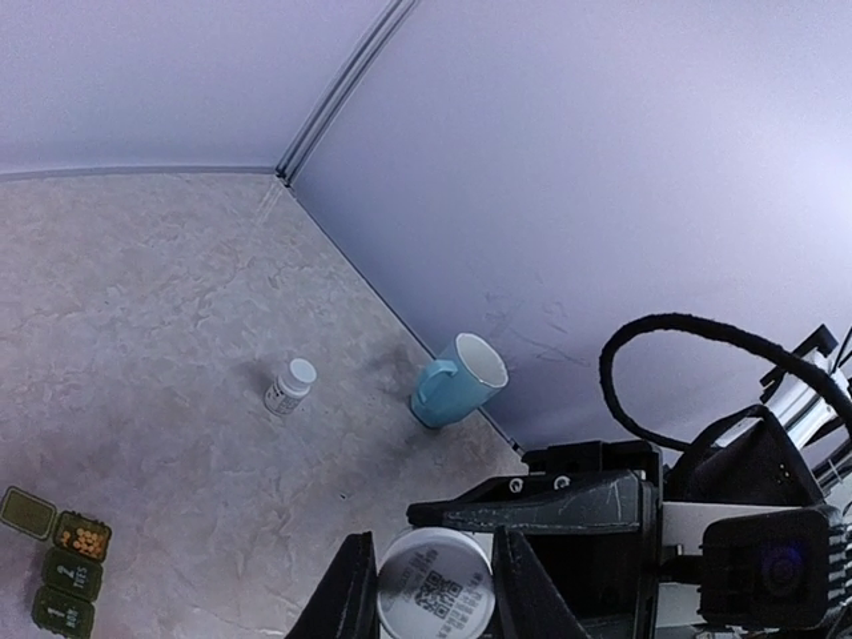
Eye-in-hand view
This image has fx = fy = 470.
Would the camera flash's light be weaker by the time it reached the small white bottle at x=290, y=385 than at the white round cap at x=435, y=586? yes
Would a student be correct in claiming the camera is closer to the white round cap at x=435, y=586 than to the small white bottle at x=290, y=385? yes
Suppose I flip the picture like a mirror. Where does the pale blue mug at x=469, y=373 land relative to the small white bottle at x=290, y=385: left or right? left
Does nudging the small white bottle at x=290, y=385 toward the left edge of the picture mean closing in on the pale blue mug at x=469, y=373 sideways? no
